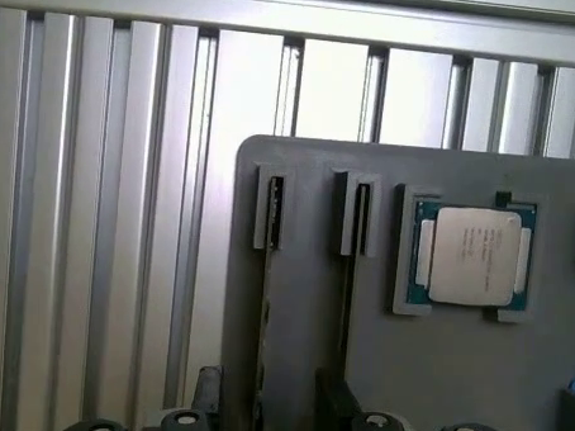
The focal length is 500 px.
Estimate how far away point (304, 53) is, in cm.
23.2
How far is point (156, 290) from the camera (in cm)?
23.9
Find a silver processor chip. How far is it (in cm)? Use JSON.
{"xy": [476, 240], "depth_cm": 21.6}
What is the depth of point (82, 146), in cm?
23.5
